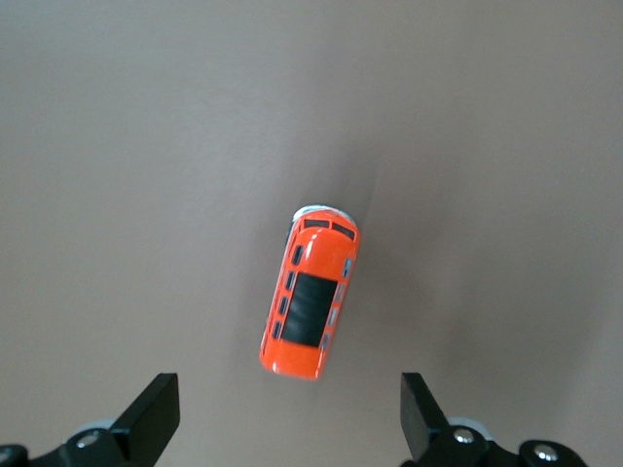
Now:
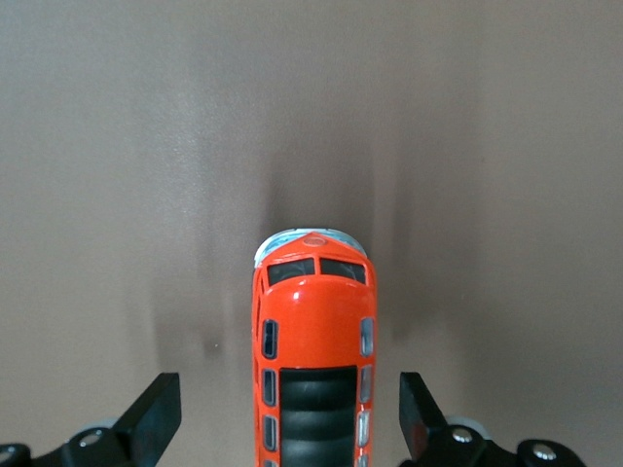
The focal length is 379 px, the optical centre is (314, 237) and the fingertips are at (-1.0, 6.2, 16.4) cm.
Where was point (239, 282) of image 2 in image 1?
[279, 229]
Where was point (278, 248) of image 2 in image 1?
[311, 212]
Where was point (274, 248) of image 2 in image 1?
[309, 212]
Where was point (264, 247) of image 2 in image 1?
[302, 210]
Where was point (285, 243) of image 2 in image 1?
[315, 210]
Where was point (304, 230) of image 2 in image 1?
[326, 207]
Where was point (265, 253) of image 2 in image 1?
[303, 213]
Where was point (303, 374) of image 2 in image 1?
[310, 277]
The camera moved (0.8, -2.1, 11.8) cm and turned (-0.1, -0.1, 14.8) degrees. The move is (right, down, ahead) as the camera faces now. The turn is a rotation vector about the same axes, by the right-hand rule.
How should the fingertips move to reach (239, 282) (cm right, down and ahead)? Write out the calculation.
Match in image 1: (279, 229)
Lens distortion: small
Without the rotation = (279, 229) rotated by (0.1, 0.1, -14.8) degrees = (279, 237)
Disparity in y = 237 - 282 = -45 px
Pixels from centre = 237 - 237 = 0 px
Depth = (focal length · move down - pixels from centre · move ahead) / disparity = (379 · (-2.1) - 0 · 11.8) / (-45) = (-795.9 - 0) / (-45) = -795.9 / (-45) = 17.7 cm
Right of the camera = (x - centre x) · depth / focal length = (239 - 314) · 17.7 / 379 = -3.5 cm
Down from the camera = (y - centre y) · depth / focal length = (282 - 237) · 17.7 / 379 = 2.1 cm
Offset = (right, down, depth) - fingertips = (-3.5, 2.1, 17.7) - (-1.0, 6.2, 16.4) = (-2.5, -4.1, 1.3) cm
Between the fingers? no
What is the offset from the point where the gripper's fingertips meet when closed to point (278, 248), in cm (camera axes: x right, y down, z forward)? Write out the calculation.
Match in image 1: (311, 212)
Lens distortion: small
Without the rotation = (311, 212) rotated by (0.1, 0.1, -14.8) degrees = (305, 213)
Disparity in y = 213 - 248 = -35 px
Pixels from centre = 213 - 237 = -24 px
Depth = (focal length · move down - pixels from centre · move ahead) / disparity = (379 · (-2.1) - (-24) · 11.8) / (-35) = (-795.9 - (-283.2)) / (-35) = -512.7 / (-35) = 14.6 cm
Right of the camera = (x - centre x) · depth / focal length = (278 - 314) · 14.6 / 379 = -1.4 cm
Down from the camera = (y - centre y) · depth / focal length = (248 - 237) · 14.6 / 379 = 0.4 cm
Offset = (right, down, depth) - fingertips = (-1.4, 0.4, 14.6) - (-1.0, 6.2, 16.4) = (-0.4, -5.8, -1.8) cm
Between the fingers? no
